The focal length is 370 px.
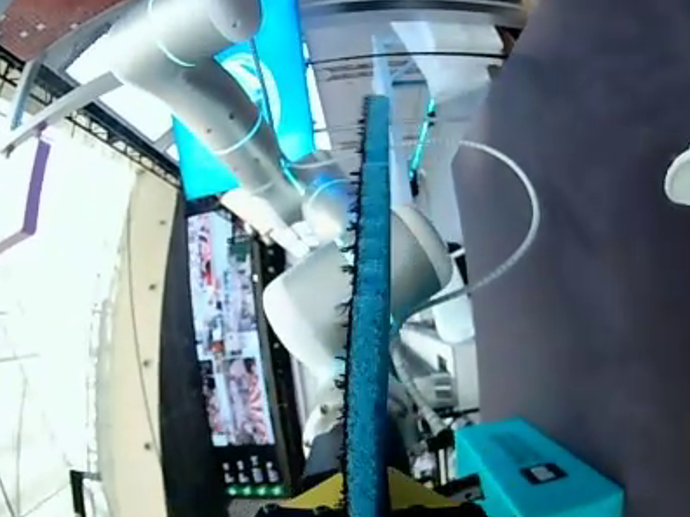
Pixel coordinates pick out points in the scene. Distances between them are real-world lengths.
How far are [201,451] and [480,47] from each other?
22.404ft

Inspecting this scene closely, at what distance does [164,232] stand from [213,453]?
13.472 feet

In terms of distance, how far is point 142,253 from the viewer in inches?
213.72

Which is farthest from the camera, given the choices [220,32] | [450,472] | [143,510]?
[143,510]

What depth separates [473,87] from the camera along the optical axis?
2053 mm

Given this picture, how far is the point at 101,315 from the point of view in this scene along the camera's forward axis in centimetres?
467.1

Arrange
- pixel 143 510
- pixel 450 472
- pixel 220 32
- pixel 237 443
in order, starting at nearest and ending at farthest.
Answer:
pixel 220 32
pixel 450 472
pixel 143 510
pixel 237 443

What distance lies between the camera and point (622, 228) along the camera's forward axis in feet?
1.030

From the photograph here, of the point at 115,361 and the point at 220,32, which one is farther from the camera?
the point at 115,361

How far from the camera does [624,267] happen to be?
0.314m

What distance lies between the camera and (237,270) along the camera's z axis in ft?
22.341

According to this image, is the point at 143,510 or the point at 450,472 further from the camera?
the point at 143,510

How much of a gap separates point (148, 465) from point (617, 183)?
6078 mm

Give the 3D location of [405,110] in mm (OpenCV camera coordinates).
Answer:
(612, -1626, 3744)

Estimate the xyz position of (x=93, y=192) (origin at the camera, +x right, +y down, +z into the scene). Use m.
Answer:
(-3.695, -1.161, 4.490)

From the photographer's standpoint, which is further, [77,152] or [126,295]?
[126,295]

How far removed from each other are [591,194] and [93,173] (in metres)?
5.832

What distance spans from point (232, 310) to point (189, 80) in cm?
663.3

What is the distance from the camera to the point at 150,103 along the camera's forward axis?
303.2cm

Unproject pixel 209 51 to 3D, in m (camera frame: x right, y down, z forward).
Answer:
(-0.157, -0.247, 0.360)

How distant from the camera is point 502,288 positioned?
2.333 ft

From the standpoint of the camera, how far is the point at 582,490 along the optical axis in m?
0.300

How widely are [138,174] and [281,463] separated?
19.639 feet
